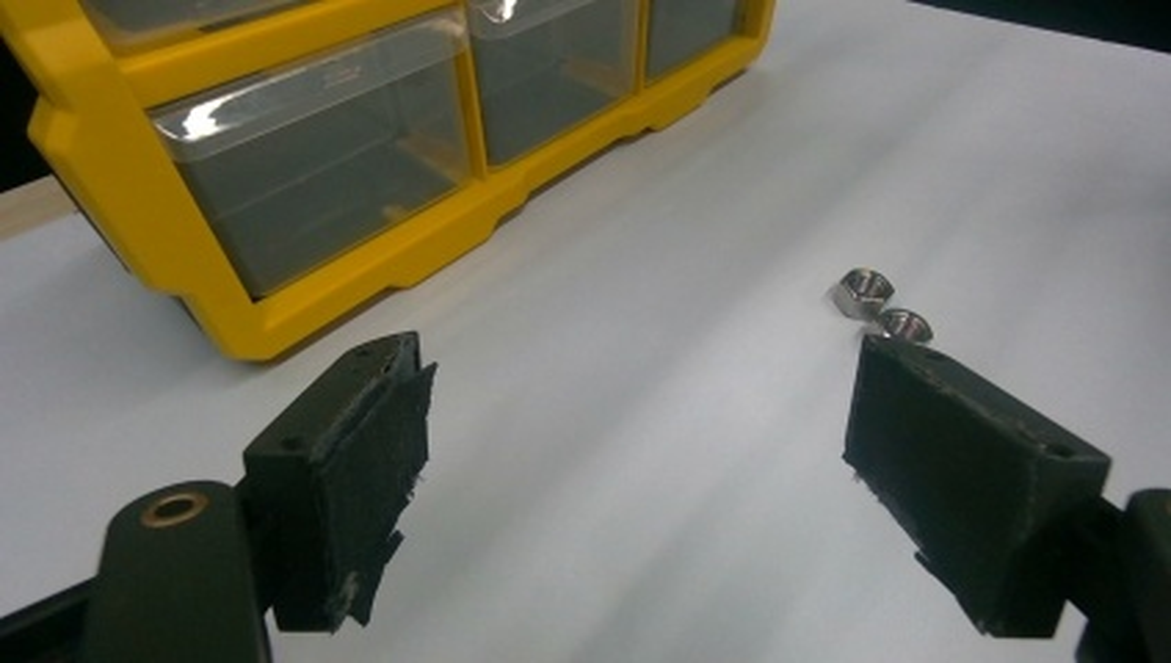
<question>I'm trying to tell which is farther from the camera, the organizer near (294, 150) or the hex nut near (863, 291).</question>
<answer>the hex nut</answer>
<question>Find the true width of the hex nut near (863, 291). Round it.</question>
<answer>approximately 1 in</answer>
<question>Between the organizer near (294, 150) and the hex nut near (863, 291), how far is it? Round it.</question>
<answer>approximately 9 in</answer>
